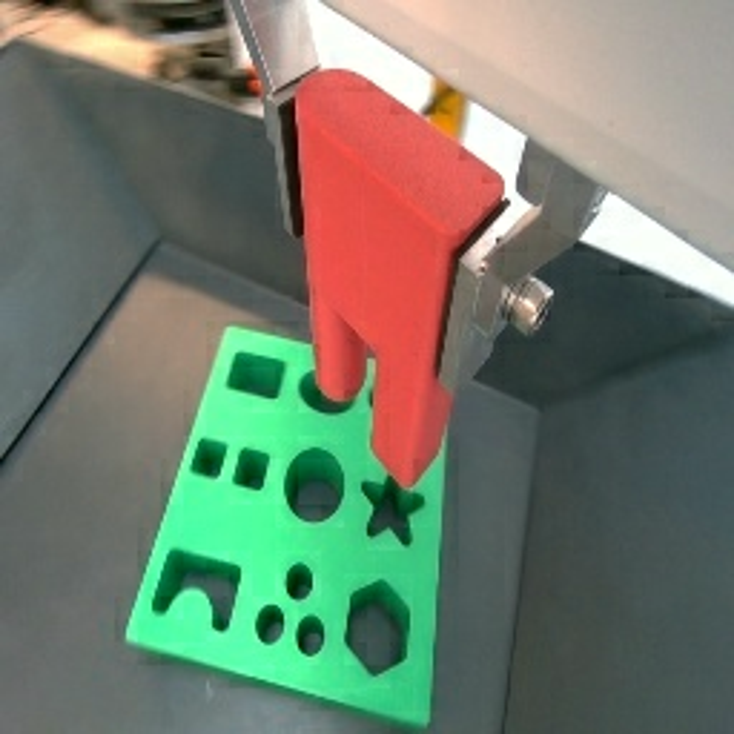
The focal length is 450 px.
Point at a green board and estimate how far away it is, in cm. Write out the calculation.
Pixel: (288, 554)
Endpoints: (175, 482), (437, 557)
Span in the image = sqrt((437 - 175)^2 + (557 - 482)^2) = 273 px
True span: about 22.7 cm
Depth = focal length * true span / span in the image = 450 * 22.7 / 273 = 37.4 cm
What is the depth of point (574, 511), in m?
0.402
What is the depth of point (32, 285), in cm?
46.9
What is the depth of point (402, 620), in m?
0.368
